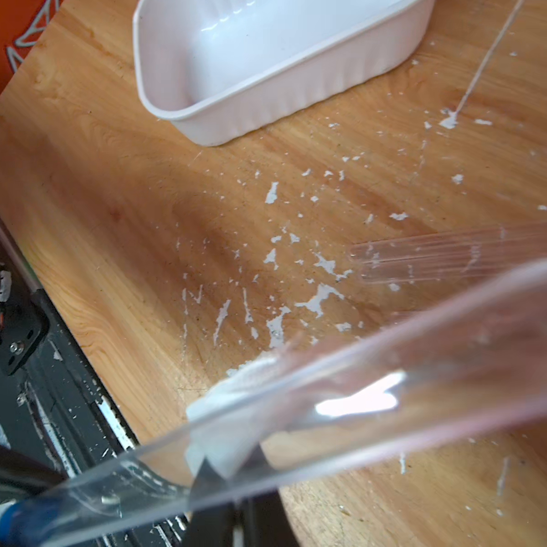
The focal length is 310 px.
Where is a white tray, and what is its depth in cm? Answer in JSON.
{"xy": [234, 61], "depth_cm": 31.5}
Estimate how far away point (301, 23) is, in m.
0.295
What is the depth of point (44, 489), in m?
0.106
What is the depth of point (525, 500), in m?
0.172
